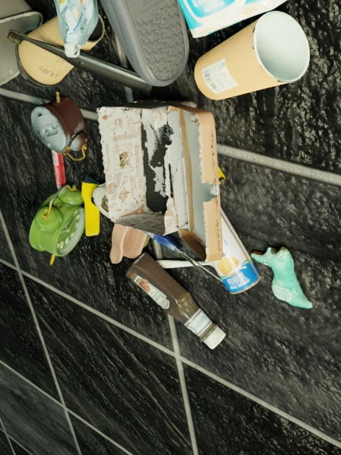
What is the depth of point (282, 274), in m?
0.914
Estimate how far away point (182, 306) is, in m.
1.109
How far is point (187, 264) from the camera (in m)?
1.079
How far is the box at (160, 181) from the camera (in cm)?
86.7
